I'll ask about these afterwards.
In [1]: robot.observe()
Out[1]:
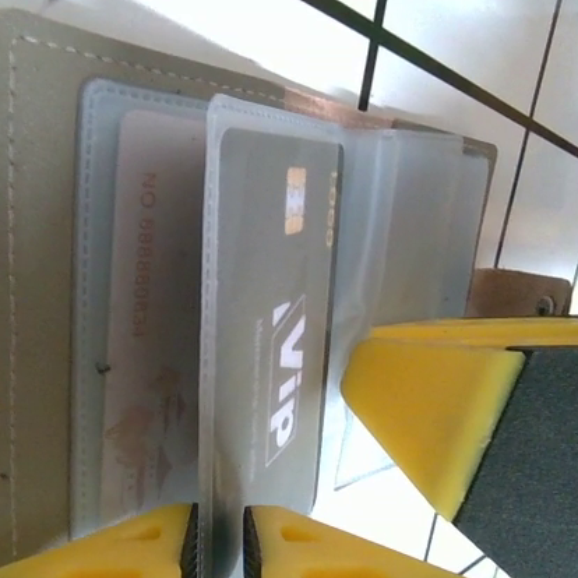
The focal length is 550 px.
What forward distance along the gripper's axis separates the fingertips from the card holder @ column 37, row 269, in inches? 0.4 inches in the pointing direction.
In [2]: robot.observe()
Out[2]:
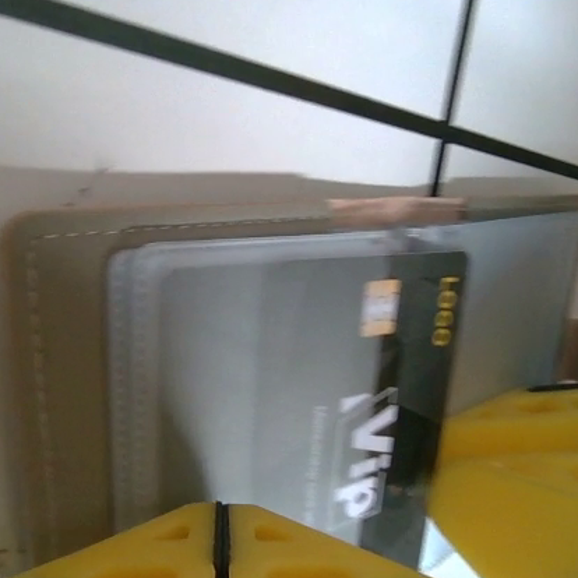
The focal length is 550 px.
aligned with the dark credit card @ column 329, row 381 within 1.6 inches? Yes
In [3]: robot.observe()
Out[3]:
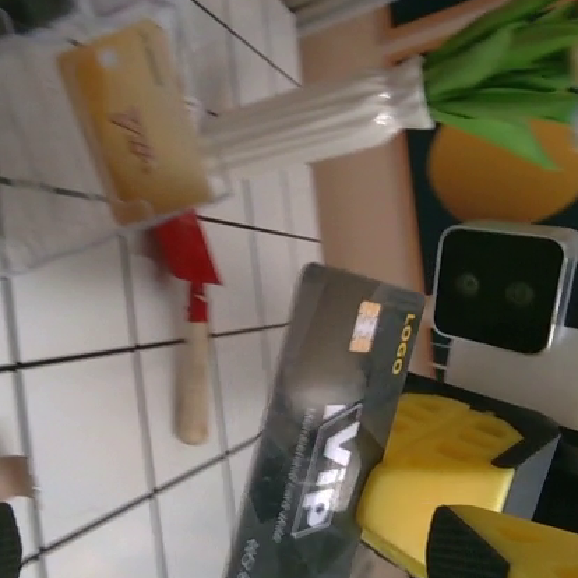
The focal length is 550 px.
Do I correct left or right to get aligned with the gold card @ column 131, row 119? Going by the photo, left.
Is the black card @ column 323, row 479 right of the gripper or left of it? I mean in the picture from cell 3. Hmm, right.
